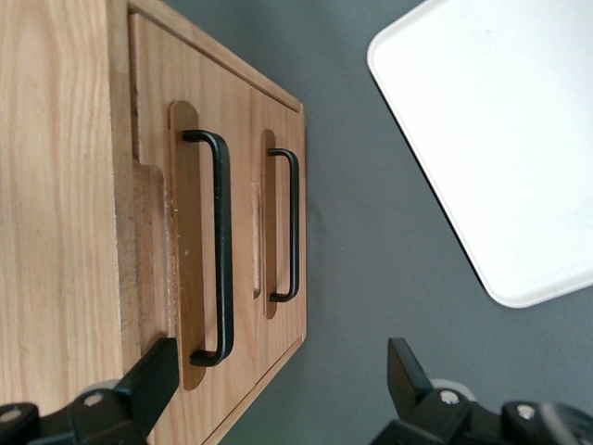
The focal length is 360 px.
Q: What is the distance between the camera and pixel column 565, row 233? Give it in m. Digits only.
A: 0.413
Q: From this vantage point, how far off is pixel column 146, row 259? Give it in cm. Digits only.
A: 22.9
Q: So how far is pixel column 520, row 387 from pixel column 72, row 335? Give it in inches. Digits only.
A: 19.4
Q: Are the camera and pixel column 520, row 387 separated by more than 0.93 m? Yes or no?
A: No
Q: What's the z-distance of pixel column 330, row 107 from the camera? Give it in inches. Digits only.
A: 19.5
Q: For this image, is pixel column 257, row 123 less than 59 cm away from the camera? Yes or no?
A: Yes
